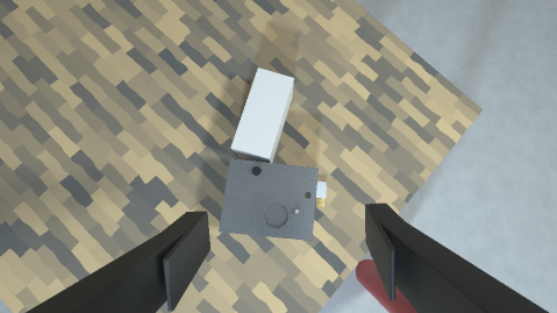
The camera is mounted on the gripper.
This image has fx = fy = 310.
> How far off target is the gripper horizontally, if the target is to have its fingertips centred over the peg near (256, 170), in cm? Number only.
6.1
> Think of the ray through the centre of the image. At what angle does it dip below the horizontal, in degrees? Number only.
81
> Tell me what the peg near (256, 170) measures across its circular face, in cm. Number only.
1.1
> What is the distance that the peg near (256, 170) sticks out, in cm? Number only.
0.7
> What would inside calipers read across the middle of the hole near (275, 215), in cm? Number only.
3.1
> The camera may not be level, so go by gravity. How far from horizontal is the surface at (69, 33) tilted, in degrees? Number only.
0
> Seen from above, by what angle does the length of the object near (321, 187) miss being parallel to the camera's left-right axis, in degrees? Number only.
86
